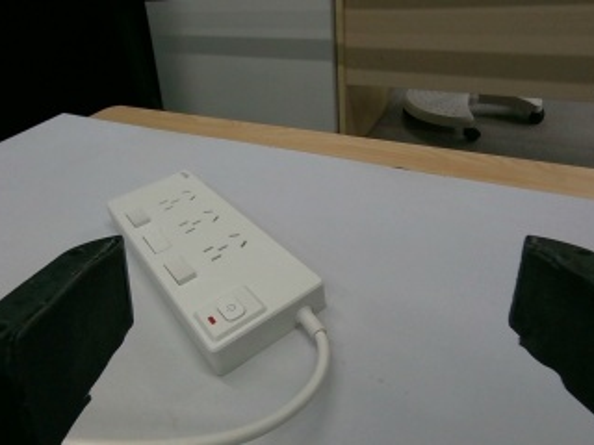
Range to the point at (385,152)?

49 centimetres

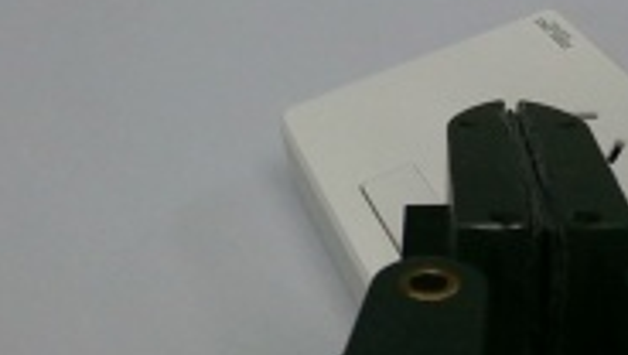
Range to the point at (612,254)?

7 centimetres

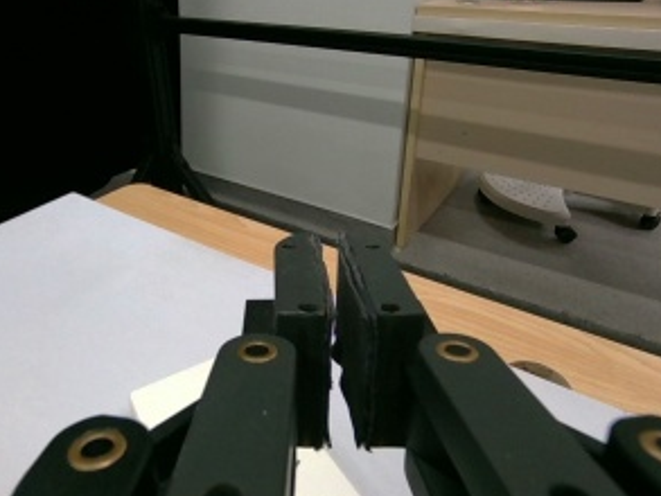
Range to the point at (402,472)?

30 centimetres

